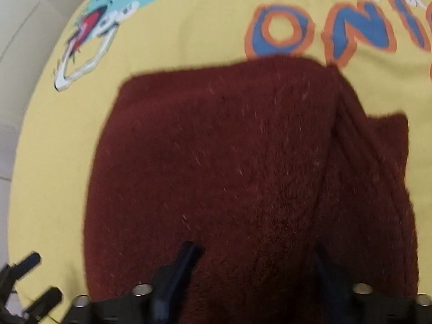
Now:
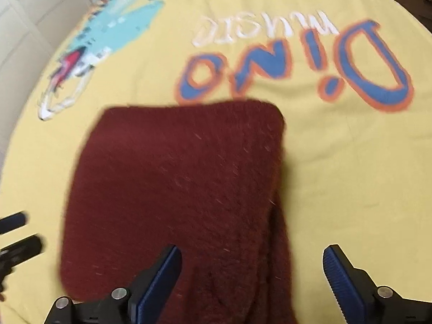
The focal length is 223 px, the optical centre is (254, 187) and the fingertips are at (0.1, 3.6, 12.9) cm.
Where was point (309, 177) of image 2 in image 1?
[430, 184]
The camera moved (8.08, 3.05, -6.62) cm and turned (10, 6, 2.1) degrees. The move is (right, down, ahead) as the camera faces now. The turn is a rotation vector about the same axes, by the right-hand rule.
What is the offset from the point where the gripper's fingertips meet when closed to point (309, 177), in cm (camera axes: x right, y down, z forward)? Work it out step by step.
Match in image 1: (430, 184)
Lens distortion: too large to triangulate
Depth ~ 23.0 cm
Right of the camera = (x - centre x) * depth / focal length = (309 - 254) * 23.0 / 223 = 5.7 cm
Down from the camera = (y - centre y) * depth / focal length = (177 - 187) * 23.0 / 223 = -1.0 cm
From the fingertips = (right, down, depth) - fingertips = (5.7, -1.0, 23.0) - (0.1, 3.6, 12.9) = (5.6, -4.6, 10.1) cm
If I closed now, would that point be between the fingertips? no
